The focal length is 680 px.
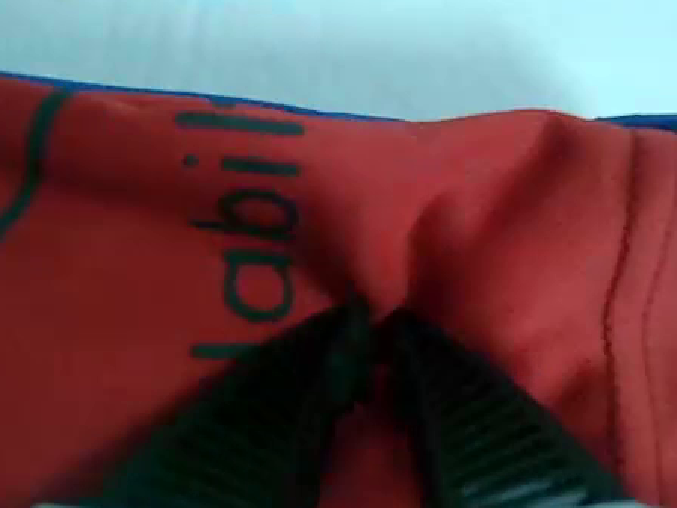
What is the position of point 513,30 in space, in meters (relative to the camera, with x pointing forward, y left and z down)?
(0.157, -0.041, -0.053)

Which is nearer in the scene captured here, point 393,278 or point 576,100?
point 393,278

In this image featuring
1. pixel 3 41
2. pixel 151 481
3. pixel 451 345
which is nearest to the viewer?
pixel 151 481

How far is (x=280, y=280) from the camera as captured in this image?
12.1cm

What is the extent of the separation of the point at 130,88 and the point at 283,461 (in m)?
0.090

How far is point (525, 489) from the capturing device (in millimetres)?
84

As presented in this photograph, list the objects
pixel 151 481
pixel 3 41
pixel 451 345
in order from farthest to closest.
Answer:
pixel 3 41
pixel 451 345
pixel 151 481

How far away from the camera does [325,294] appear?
124 millimetres

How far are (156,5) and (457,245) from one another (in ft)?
0.268

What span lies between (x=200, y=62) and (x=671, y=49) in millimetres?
114

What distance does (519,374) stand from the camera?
0.119m

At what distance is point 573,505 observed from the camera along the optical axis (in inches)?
3.18

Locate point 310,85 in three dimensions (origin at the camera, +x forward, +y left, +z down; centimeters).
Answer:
(15.2, 0.6, -3.8)

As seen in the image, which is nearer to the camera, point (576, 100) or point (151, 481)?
point (151, 481)

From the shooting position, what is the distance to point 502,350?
4.68 inches

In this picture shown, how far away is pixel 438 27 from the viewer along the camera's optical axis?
155 mm

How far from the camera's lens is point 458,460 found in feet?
0.295

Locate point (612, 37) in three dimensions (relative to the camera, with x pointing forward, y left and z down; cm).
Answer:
(16.0, -6.7, -5.3)

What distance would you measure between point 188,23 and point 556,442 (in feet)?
0.367

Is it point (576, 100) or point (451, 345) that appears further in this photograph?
point (576, 100)

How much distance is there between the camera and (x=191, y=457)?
93 mm
